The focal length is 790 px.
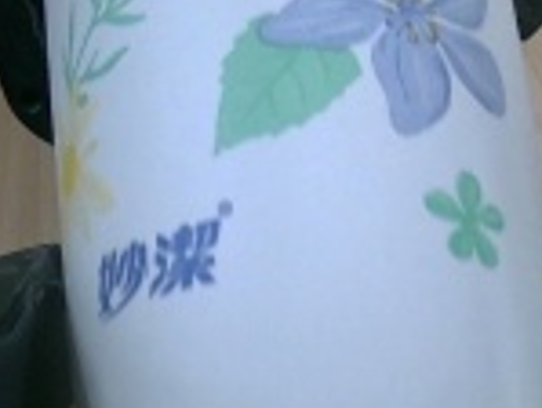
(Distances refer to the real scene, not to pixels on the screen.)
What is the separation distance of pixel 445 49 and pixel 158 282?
3.5 centimetres

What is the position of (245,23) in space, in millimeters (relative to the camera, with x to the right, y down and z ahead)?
(-2, -17, 74)

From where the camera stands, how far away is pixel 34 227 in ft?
0.745

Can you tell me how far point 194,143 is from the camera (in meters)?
0.073

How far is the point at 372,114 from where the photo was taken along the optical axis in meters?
0.073

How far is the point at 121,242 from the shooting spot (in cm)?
7.6

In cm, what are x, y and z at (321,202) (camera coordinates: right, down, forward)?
(0.5, 0.0, 7.1)

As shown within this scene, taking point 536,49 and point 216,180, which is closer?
point 216,180

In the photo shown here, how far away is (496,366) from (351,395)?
1.4 cm

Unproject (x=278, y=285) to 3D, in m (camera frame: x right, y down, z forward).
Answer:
(0.001, 0.007, 0.069)

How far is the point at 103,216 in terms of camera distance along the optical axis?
0.078 m

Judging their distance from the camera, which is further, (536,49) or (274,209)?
(536,49)

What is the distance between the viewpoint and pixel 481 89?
0.255 ft

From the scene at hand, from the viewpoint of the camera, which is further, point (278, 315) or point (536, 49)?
point (536, 49)

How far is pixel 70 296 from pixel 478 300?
0.042 meters

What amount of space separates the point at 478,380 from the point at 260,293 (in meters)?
0.021

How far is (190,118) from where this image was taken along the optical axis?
74mm

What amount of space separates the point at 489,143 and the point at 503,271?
0.041ft

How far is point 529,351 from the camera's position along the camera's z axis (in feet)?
0.243

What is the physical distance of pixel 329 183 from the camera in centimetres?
7.1
